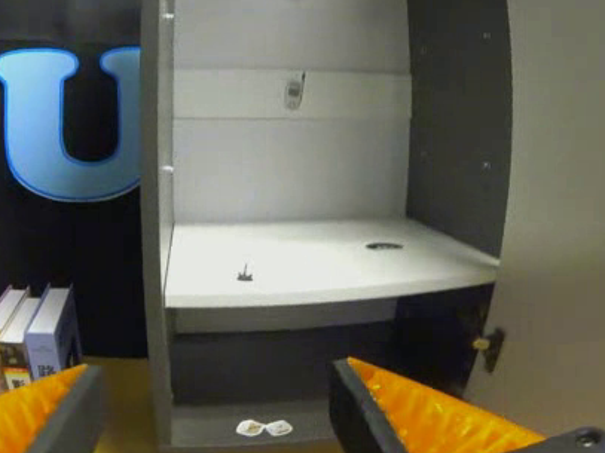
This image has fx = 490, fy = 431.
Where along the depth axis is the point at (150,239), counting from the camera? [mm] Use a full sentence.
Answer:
The camera is separated from the point at (150,239) by 365 mm.
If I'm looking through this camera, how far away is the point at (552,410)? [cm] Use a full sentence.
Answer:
The camera sees the point at (552,410) at a depth of 37.1 cm.
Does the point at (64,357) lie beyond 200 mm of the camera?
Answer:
yep
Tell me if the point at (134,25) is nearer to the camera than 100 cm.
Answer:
yep
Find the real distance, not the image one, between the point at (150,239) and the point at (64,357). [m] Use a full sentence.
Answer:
The distance separating the point at (150,239) and the point at (64,357) is roughly 0.263 m.
